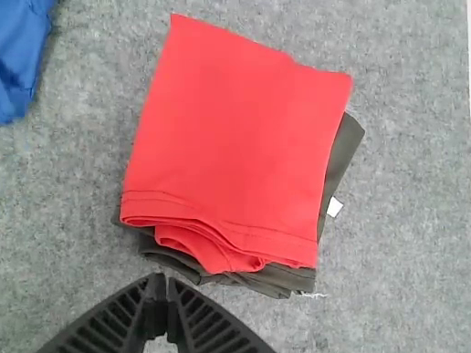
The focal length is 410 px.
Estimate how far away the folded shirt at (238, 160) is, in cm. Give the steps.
Real size ≈ 18.6 cm
Edge pixels: (199, 283), (275, 50)
Size in the image = √((275 − 199)² + (283 − 50)²) = 245 px
Depth = focal length × real size / size in the image = 410 × 18.6 / 245 = 31.1 cm
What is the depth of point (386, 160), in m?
0.396
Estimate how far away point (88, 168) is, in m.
0.292
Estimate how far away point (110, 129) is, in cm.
29.8
